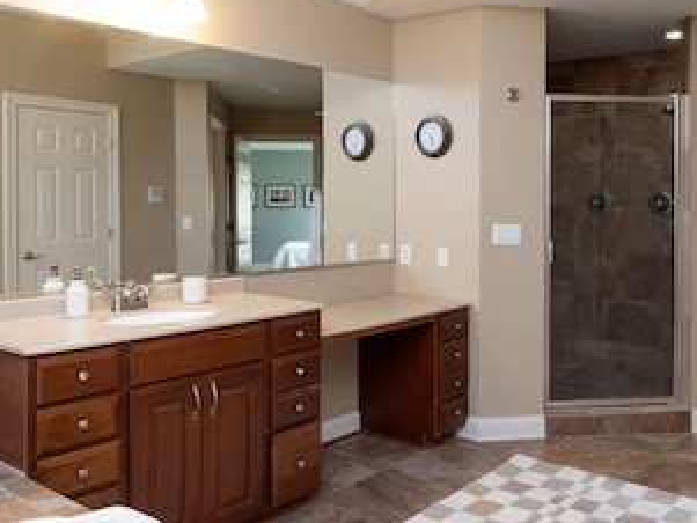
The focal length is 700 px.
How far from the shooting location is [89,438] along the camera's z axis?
7.36ft

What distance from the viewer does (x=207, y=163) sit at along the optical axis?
3325 mm

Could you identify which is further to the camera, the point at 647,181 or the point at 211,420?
the point at 647,181

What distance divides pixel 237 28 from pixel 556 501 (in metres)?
2.59

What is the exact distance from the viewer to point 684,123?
3910 millimetres

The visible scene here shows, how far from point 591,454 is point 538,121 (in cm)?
183

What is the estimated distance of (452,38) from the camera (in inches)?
155

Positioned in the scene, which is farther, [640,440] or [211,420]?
[640,440]

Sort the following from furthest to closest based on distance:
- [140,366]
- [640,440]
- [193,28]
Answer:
[640,440] > [193,28] > [140,366]

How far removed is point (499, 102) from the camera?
3.82 m

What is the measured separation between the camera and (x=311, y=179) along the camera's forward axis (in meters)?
3.87

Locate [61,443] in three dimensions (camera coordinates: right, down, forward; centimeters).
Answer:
(-85, 55, 218)

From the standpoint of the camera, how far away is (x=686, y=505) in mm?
2890

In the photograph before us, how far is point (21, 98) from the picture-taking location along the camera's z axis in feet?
8.79

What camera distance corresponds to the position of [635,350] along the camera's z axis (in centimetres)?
411

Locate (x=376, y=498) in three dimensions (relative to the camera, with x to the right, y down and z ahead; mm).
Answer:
(132, 1051, 3086)

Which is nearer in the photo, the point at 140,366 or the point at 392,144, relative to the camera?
the point at 140,366

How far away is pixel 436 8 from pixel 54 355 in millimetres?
2749

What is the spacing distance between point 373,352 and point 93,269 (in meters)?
1.63

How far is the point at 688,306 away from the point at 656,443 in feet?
2.69

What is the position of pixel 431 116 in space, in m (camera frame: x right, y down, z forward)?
(0.49, -0.82, 3.99)

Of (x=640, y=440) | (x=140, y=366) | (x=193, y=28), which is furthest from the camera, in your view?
(x=640, y=440)

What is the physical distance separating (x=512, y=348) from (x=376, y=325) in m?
1.00
